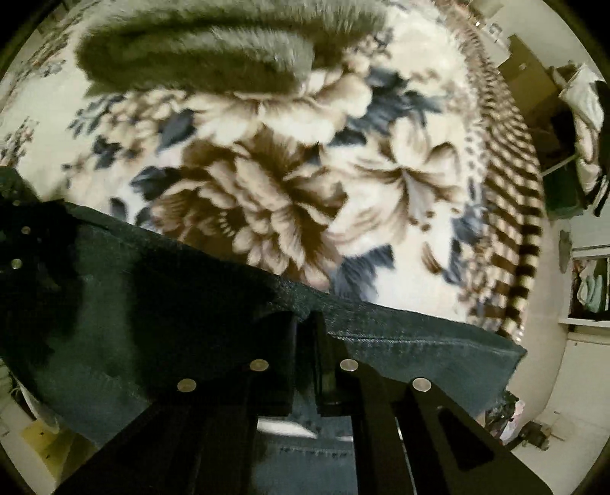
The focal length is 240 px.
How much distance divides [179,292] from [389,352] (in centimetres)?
12.9

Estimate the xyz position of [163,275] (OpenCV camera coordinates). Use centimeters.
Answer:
(-7.9, 0.9, 11.2)

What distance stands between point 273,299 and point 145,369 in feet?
0.321

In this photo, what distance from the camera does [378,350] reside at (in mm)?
130

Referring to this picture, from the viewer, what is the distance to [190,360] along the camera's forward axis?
0.112 meters

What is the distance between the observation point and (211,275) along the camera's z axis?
0.116 meters

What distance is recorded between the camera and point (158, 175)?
4.42 inches

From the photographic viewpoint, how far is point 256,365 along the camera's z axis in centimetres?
8.0

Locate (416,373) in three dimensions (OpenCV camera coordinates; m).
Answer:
(0.076, 0.080, 0.134)

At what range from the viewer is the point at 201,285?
0.115m

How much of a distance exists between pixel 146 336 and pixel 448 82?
1.080ft

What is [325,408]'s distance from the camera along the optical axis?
0.216 feet

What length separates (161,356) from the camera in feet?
0.362

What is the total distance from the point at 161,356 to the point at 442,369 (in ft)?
0.627
